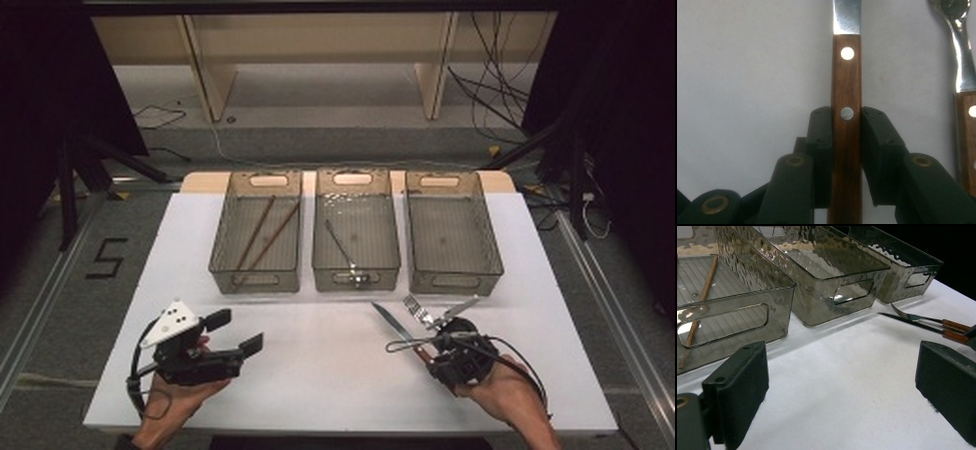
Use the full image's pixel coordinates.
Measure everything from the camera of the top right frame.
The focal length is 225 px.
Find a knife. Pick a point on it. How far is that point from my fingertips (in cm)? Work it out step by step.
Where the fingertips would meet: at (844, 122), depth ≈ 11.2 cm
Knife: at (845, 104), depth ≈ 8.6 cm
Ahead = object depth - fingertip depth = 8.6 - 11.2 = -2.6 cm
Right of the fingertips ≈ -0.1 cm
Down from the fingertips ≈ -0.8 cm
Distance = √(ahead² + right² + down²) = √((-2.6)² + (-0.1)² + (-0.8)²) = 2.7 cm
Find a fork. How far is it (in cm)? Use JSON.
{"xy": [968, 104], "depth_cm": 11.4}
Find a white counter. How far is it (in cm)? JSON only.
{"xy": [710, 63], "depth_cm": 13.6}
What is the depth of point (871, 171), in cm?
7.7
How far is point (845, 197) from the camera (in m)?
0.08
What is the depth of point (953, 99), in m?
0.12
